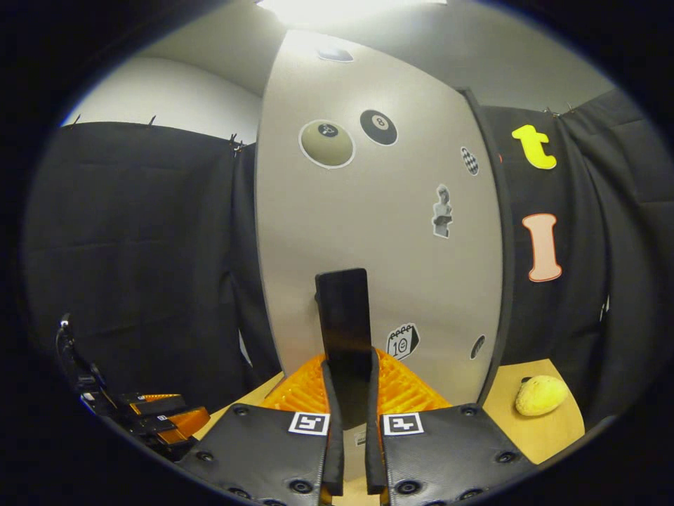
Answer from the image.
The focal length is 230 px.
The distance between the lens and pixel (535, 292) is 50.9 cm.
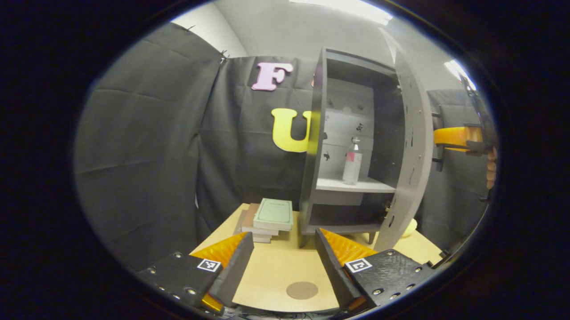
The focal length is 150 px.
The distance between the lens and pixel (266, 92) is 73.5 cm.
